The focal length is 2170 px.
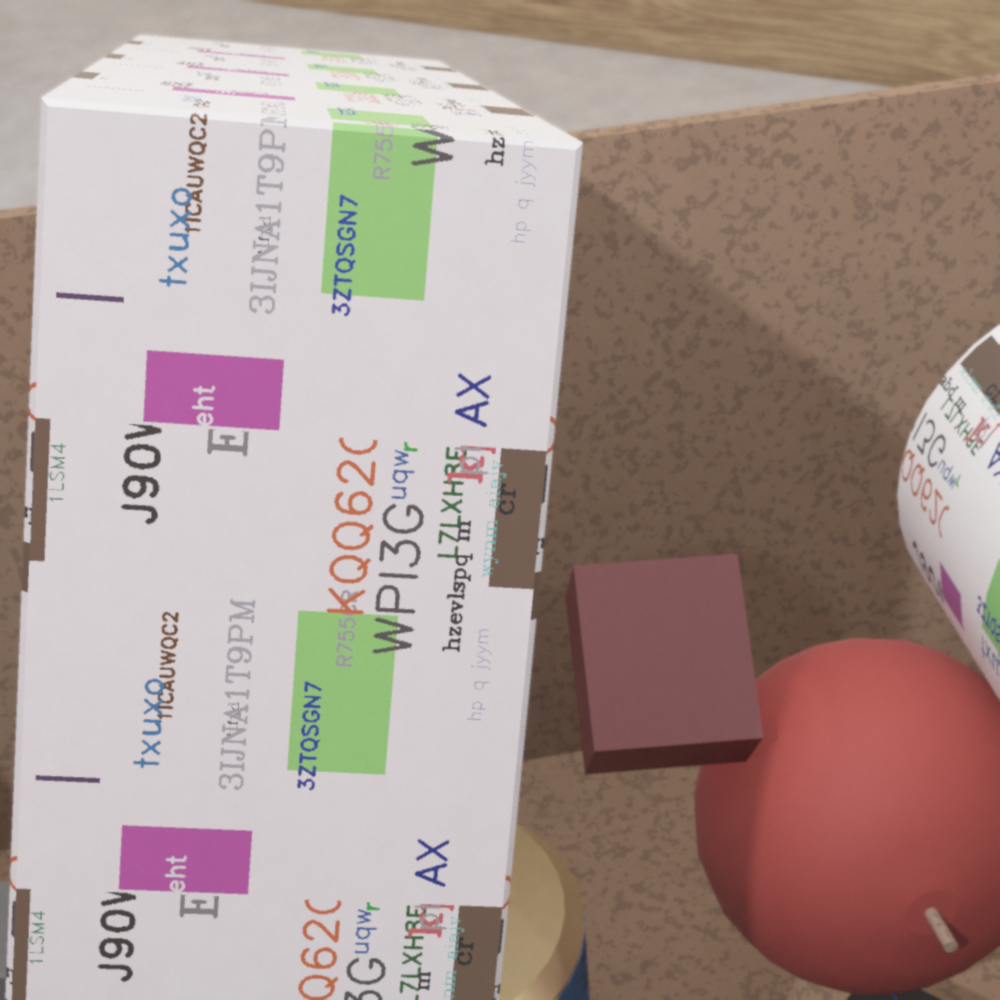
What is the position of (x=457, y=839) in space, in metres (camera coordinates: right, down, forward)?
(-0.005, 0.041, 0.264)

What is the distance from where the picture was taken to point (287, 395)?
0.815 feet

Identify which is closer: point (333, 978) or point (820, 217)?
point (333, 978)

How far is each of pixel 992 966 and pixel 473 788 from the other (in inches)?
10.07

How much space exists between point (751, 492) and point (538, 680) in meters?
0.072

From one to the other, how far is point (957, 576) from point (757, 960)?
0.121 m

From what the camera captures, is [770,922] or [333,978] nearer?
[333,978]

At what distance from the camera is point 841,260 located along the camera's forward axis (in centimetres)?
49.5

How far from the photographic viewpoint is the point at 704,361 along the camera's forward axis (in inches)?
19.78

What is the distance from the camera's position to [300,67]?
361 mm

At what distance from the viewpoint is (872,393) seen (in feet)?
1.691

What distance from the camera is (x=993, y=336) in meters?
0.422

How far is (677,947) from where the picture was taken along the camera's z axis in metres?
0.493

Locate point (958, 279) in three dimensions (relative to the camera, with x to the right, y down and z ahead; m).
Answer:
(0.107, -0.051, 0.504)

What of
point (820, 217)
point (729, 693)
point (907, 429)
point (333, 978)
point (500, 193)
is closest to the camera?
point (500, 193)

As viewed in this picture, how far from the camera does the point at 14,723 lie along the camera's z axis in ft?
1.703

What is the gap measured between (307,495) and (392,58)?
0.201 metres
